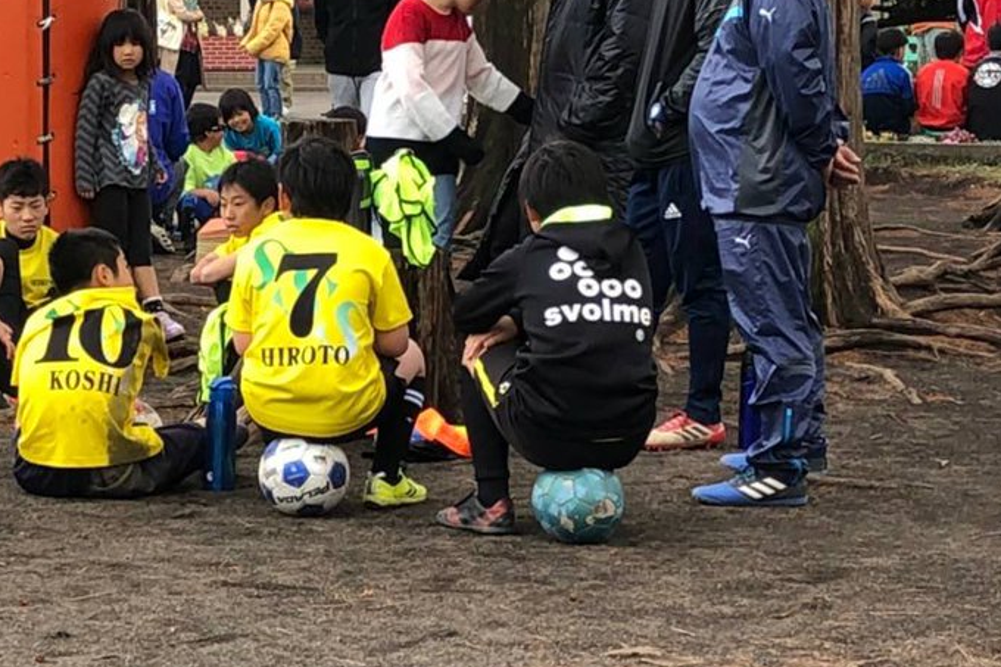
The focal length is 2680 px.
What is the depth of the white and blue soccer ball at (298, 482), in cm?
806.2
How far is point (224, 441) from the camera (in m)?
8.500
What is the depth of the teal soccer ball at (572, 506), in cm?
755.1
